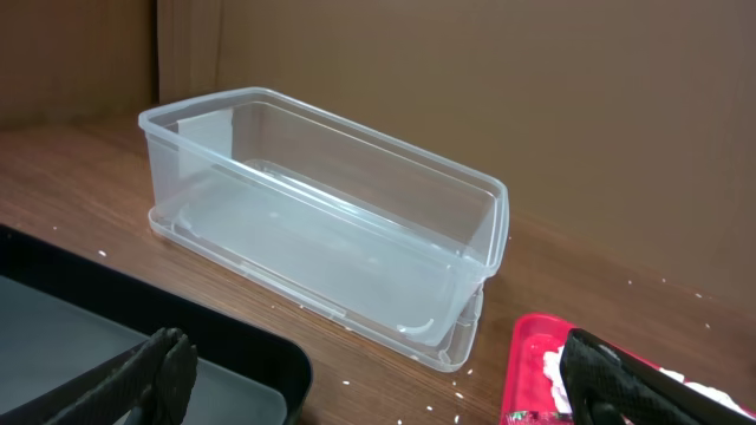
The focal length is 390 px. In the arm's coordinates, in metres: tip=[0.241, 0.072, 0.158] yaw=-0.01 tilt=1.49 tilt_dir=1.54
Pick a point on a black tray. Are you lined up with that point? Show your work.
Black tray: at (83, 312)
Where the gripper would land if lowered straight down: below the picture
Offset right in the picture ≈ -0.167 m
Offset up in the picture ≈ 0.130 m
Picture right, in the arm's axes = (cos(yaw), sin(yaw)) = (cos(-0.01), sin(-0.01)) = (1.000, -0.010)
Picture up, in the arm's axes = (-sin(yaw), cos(yaw)) = (0.010, 1.000)
Move = offset right × picture right + offset up × picture up = -0.167 × (1.000, -0.010) + 0.130 × (0.010, 1.000) = (-0.166, 0.132) m
New position = tip + move = (0.241, 0.072) + (-0.166, 0.132) = (0.075, 0.204) m
Length of the move = √((-0.166)² + 0.132²) = 0.212 m
Lined up (within 0.02 m)? 0.212 ≥ 0.02, so no
